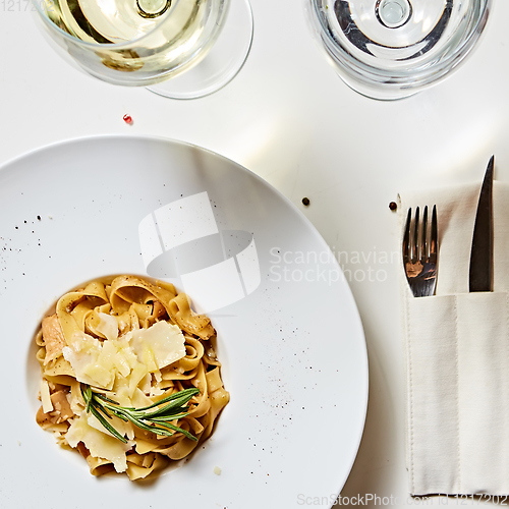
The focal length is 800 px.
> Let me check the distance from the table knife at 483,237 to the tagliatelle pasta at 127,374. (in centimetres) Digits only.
24.4
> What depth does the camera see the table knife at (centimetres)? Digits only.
51.7
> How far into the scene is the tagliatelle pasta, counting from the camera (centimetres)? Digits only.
50.2
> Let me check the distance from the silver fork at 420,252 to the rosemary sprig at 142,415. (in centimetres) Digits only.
20.6
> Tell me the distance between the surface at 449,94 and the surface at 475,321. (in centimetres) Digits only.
15.2
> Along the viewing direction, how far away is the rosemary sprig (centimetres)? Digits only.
49.2
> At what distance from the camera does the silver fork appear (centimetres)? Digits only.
52.0
